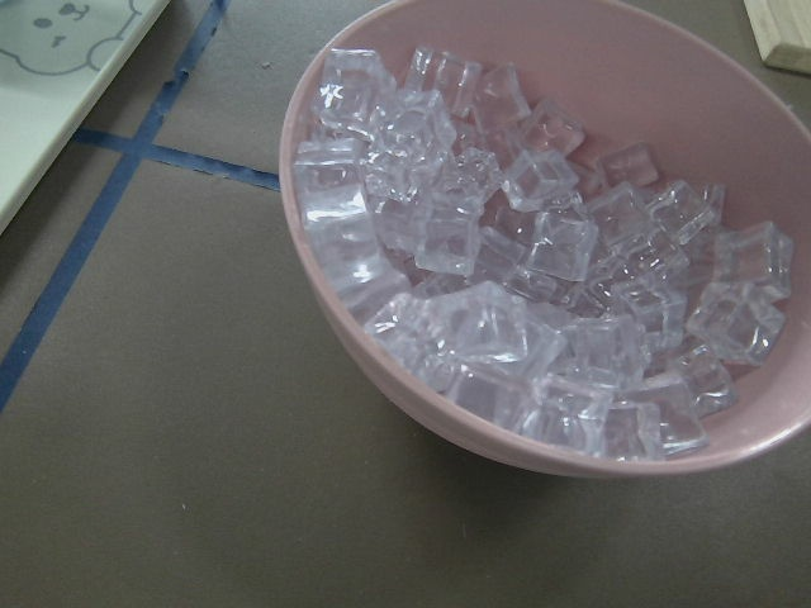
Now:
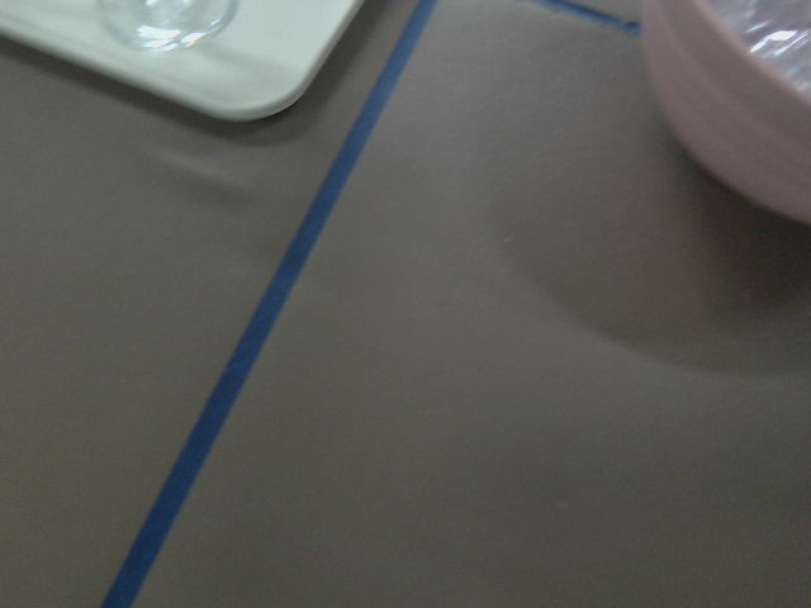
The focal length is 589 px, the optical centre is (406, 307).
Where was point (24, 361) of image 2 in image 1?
out of view
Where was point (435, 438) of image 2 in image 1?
out of view
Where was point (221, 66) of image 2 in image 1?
out of view
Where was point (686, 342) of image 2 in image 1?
out of view
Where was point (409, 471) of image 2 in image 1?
out of view
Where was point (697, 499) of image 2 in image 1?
out of view
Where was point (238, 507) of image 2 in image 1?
out of view
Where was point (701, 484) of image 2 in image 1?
out of view
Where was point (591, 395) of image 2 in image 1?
out of view
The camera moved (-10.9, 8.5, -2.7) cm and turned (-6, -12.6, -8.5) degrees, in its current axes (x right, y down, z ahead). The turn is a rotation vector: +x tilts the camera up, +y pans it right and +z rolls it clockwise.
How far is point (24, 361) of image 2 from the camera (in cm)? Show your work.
In image 1: out of view, so can't triangulate
Depth ≈ 25.2 cm
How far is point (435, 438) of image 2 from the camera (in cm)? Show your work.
In image 1: out of view, so can't triangulate
Depth ≈ 24.6 cm
